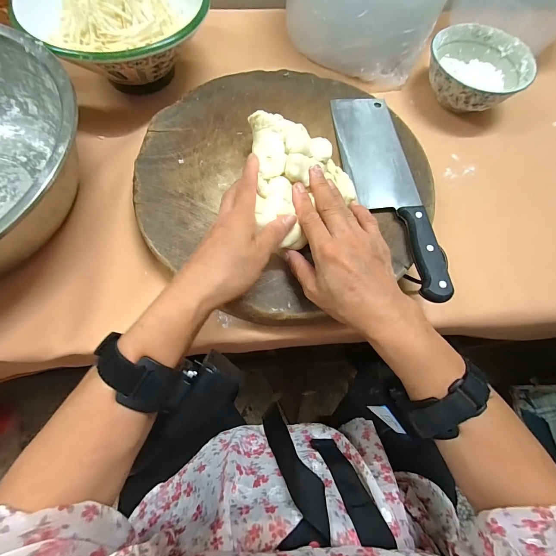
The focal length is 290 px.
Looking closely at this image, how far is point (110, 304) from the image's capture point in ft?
1.060

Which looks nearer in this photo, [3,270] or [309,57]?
[3,270]

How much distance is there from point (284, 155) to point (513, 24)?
0.608 m

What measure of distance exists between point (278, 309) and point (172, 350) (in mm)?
112

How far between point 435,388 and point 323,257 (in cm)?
13.7

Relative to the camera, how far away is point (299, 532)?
0.242 metres

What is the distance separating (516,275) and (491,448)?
24.0 cm

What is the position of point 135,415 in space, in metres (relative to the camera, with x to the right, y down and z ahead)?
(-0.103, 0.099, 0.209)

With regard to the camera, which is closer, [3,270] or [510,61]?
[3,270]

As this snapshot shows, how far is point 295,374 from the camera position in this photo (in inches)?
39.80

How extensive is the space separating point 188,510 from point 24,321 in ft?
0.866

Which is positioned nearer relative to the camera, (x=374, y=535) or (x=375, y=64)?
(x=374, y=535)

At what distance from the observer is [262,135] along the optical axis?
0.968 feet

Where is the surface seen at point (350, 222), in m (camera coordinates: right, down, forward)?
(0.068, -0.052, 0.272)

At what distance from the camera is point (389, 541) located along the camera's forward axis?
24.1 centimetres

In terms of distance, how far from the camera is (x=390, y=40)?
0.435 m

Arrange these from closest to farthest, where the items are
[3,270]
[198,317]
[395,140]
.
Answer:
[198,317] < [3,270] < [395,140]

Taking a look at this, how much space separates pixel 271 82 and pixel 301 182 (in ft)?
0.729

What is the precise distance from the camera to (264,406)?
0.937 metres

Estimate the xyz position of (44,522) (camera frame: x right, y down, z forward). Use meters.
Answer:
(-0.136, 0.142, 0.169)

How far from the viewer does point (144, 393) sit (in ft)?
0.686

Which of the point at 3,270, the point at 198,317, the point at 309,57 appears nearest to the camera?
the point at 198,317

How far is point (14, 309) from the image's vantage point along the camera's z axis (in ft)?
1.020
